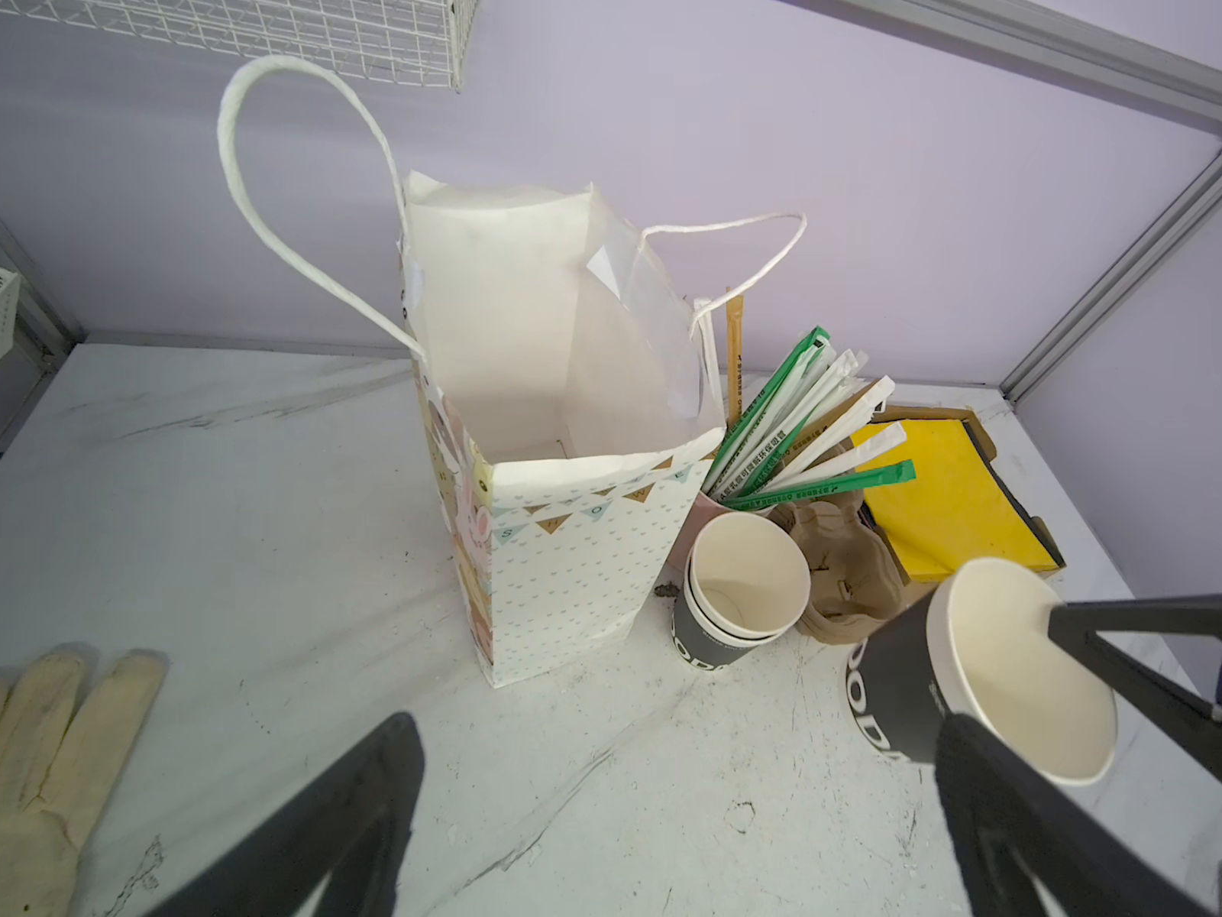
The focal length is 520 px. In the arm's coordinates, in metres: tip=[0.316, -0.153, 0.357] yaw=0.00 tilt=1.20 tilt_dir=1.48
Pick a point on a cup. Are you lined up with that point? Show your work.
Cup: at (990, 675)
Spot straight below the gripper: (557, 886)
Offset right in the image ≈ 0.202 m
Offset up in the image ≈ 0.073 m
Image right, in the arm's axes = (cos(yaw), sin(yaw)) = (cos(0.00), sin(0.00)) = (1.000, 0.000)
Image up, in the arm's axes = (-sin(yaw), cos(yaw)) = (0.000, 1.000)
Move = offset right × image right + offset up × image up = 0.202 × (1.000, 0.000) + 0.073 × (0.000, 1.000) = (0.202, 0.073) m
Goal = tip + move = (0.316, -0.153) + (0.202, 0.073) = (0.518, -0.080) m
Distance to move = √(0.202² + 0.073²) = 0.215 m
Lined up (within 0.02 m)? 0.215 ≥ 0.02, so no
